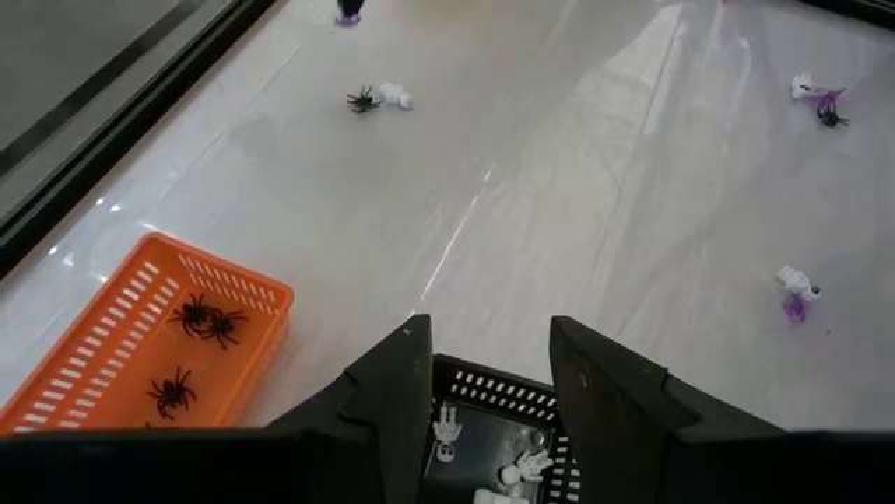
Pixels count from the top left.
> Figure out whether the black spider near (172, 394) lies left or right of the hand.
left
> Give the two-axis move, ignoring depth, that centers the gripper on the orange tray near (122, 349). Report lengths in inches. Count left and down as positive.
(9.2, 4.2)
> From the camera, how far is the black spider near (172, 394)? Report lengths in inches.
12.1
> I'd like to know the vertical offset, gripper frame, from my fingers' line to the black spider near (172, 394). Report lengths in inches. Positive means down.
5.4
> What's the along-axis gap between the gripper tips and the orange tray? Report lengths in inches.
6.6
